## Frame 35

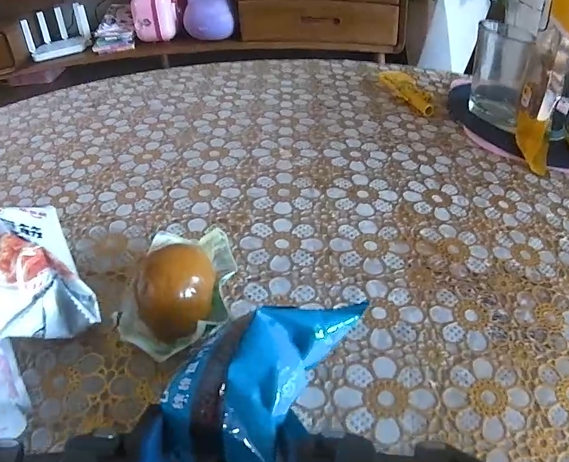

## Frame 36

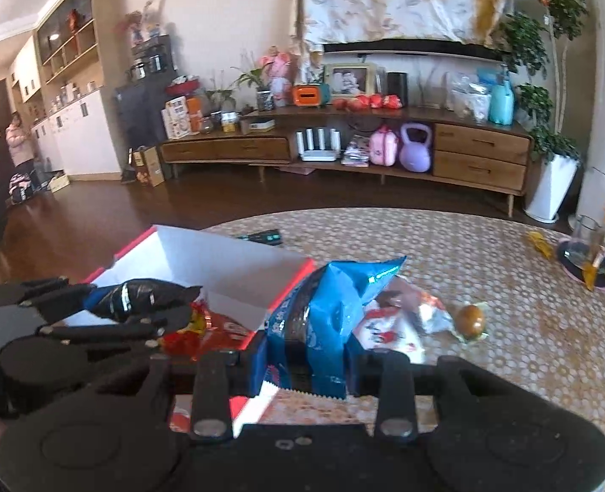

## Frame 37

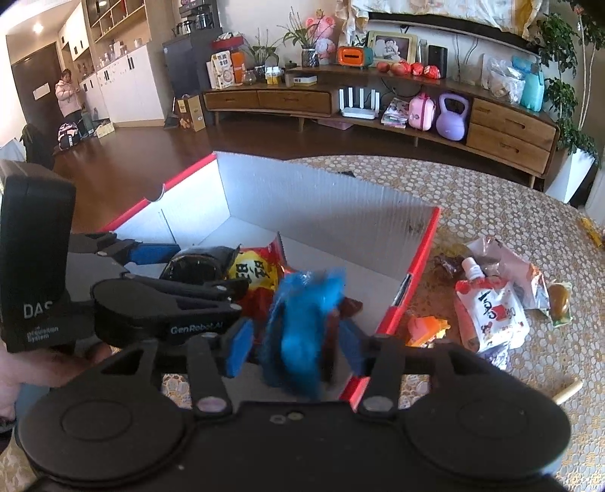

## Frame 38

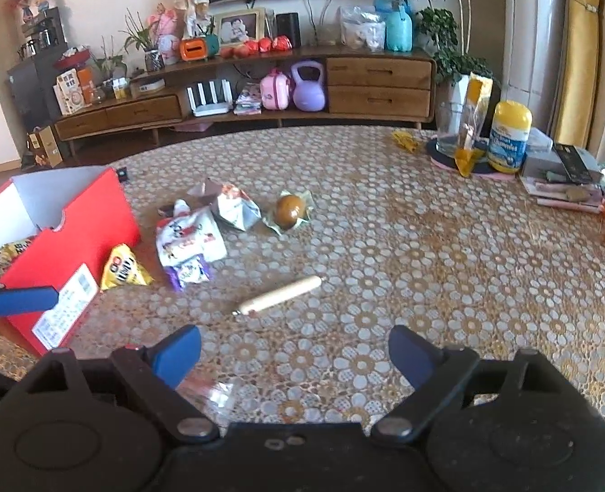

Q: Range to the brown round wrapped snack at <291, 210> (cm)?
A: 37.9 cm.
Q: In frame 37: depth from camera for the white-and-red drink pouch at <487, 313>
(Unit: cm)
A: 21.9 cm.
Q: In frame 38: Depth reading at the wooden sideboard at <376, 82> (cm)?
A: 145.2 cm.
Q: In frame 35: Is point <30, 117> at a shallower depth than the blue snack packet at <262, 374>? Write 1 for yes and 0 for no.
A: 0
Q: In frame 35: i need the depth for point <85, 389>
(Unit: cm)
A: 18.2 cm.
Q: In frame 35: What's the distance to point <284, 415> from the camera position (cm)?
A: 11.3 cm.
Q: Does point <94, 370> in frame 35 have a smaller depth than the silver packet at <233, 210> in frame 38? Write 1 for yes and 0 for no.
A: 1
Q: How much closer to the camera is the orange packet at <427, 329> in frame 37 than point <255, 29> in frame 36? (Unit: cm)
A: 157.1 cm.
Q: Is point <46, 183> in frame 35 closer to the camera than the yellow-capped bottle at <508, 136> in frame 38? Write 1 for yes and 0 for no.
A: 1
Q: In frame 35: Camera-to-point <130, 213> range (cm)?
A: 27.4 cm.
